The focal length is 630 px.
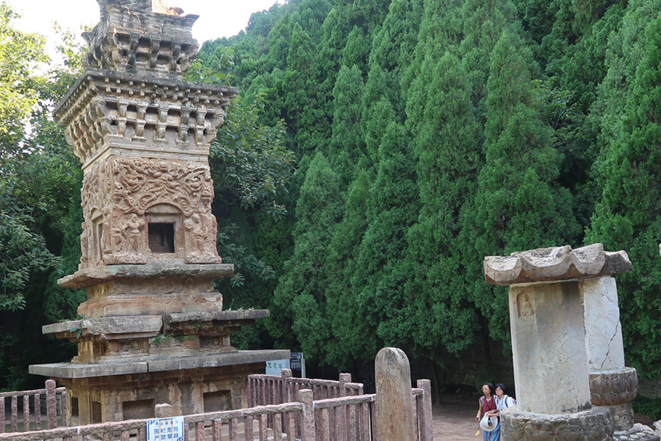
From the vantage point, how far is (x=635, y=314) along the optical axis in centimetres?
1088

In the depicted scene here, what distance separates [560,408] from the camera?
123 inches

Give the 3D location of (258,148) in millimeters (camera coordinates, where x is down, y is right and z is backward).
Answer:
(-2048, -2078, -18195)

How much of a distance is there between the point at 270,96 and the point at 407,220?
757cm

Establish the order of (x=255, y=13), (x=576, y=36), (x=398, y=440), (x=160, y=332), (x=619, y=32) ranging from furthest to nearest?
1. (x=255, y=13)
2. (x=576, y=36)
3. (x=619, y=32)
4. (x=160, y=332)
5. (x=398, y=440)

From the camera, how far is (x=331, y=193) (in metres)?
17.5

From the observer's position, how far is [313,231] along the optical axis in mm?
17122

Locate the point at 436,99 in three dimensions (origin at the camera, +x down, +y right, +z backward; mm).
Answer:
(-2705, 2351, -14522)

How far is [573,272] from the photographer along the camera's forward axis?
3047 millimetres

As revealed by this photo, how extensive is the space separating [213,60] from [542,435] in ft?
65.4

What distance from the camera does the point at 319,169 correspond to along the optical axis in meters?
17.5

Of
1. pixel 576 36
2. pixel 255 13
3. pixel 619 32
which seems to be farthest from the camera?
pixel 255 13

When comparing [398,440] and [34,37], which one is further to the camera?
[34,37]

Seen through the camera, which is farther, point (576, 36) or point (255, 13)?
point (255, 13)

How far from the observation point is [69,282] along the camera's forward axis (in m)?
9.13

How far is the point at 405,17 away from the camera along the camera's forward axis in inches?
717

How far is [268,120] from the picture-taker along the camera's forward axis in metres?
20.5

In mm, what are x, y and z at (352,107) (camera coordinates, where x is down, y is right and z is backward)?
(-3164, 590, -18074)

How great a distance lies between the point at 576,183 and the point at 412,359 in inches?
228

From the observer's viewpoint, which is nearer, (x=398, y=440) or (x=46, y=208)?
(x=398, y=440)

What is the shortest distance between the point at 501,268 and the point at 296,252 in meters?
14.0

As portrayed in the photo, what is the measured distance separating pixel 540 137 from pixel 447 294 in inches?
148

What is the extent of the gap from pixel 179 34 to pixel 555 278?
7.78 m
